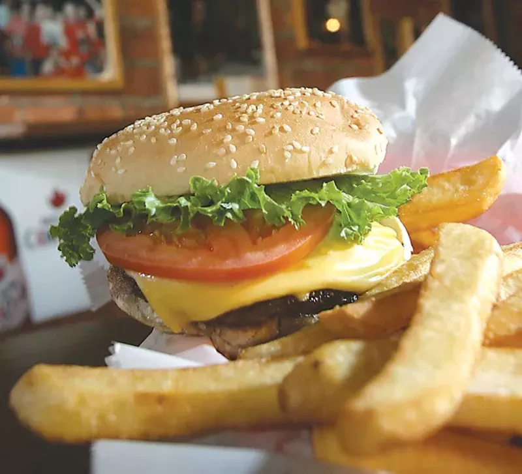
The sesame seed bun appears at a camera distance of 12.8 inches.
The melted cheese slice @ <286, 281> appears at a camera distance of 12.3 inches.
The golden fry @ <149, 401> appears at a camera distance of 9.6 inches.
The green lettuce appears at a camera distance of 12.3 inches.
